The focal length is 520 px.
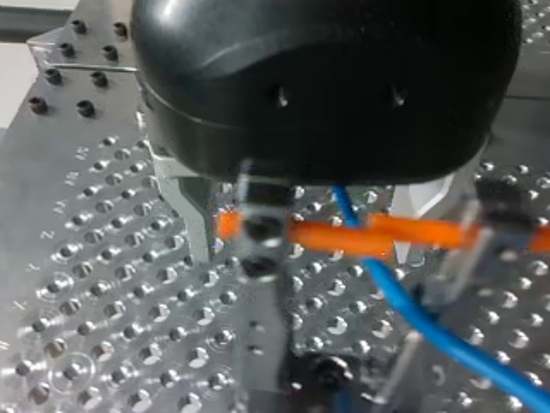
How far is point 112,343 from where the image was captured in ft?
0.728

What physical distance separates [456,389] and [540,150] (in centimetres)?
17.1

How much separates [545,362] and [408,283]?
6.6cm

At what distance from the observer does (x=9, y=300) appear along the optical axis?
0.234 m

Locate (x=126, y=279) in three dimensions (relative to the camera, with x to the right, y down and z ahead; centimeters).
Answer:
(-7.0, 3.4, 24.4)

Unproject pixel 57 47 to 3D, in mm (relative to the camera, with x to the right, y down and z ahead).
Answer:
(-149, -109, 360)

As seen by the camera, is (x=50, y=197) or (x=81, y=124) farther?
(x=81, y=124)

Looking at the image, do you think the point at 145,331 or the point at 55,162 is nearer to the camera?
the point at 145,331

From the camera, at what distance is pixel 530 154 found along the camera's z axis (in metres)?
0.314

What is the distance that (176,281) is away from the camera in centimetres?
24.4

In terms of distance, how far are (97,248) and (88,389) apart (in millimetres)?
71

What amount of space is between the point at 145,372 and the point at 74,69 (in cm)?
22.3

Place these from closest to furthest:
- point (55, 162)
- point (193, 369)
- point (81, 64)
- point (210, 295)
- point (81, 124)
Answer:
point (193, 369) < point (210, 295) < point (55, 162) < point (81, 124) < point (81, 64)

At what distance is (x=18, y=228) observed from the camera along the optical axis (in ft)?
0.857

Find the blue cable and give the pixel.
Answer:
[415,317]

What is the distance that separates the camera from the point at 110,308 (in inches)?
9.20

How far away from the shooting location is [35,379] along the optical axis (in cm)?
21.0

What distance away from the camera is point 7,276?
24.2 cm
